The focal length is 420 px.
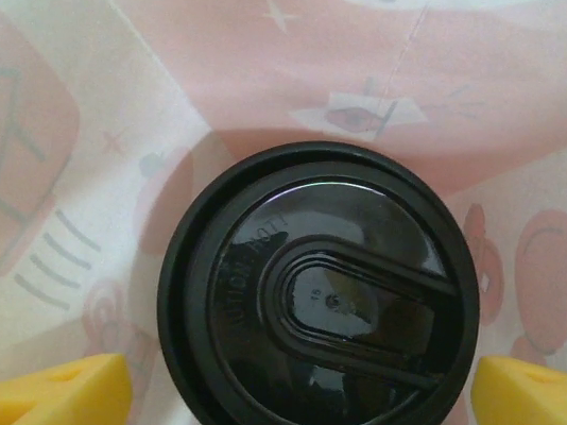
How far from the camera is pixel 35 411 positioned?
0.218 ft

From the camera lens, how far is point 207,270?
0.104 metres

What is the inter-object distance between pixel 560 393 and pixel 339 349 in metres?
0.046

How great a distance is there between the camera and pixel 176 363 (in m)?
0.100

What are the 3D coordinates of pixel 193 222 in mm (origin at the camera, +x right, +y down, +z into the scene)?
(-23, 3, 107)

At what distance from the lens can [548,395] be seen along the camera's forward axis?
0.069 m

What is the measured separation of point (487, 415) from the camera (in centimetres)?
8.5

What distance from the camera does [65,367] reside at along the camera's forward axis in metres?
0.083

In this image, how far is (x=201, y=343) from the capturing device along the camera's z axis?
101 mm

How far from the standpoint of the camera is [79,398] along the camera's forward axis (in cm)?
7.4

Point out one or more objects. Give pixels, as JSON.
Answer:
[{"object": "takeout coffee", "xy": [316, 305]}]

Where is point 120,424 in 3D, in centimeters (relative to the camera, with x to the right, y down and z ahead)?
(-3.6, 4.6, 9.1)
